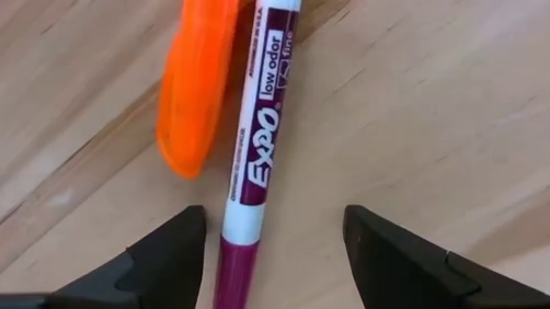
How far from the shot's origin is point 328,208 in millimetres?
94

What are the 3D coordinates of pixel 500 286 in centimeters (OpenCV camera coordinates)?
(3.9, 2.3, 6.4)

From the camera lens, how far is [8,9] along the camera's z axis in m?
0.070

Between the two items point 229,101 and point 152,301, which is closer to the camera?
point 152,301

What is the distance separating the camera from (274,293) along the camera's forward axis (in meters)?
0.106

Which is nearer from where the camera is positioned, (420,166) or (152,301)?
(152,301)

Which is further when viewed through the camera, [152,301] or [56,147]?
[56,147]

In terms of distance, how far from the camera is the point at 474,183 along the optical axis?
3.67 inches

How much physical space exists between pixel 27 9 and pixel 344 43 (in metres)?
0.067

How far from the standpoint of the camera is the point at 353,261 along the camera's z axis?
0.102 m

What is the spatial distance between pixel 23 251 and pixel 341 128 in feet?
0.310

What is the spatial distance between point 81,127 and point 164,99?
0.078 feet

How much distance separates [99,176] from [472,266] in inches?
3.40

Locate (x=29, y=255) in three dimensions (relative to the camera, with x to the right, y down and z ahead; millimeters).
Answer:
(-71, 29, 96)

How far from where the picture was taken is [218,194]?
3.59 inches

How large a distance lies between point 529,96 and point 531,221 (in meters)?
0.036

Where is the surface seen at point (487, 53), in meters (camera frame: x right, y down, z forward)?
(0.045, -0.022, 0.079)

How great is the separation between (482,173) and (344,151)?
0.036 meters

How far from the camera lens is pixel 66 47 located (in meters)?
0.074

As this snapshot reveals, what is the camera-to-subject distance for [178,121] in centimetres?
7.5

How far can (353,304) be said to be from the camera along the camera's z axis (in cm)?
10.9
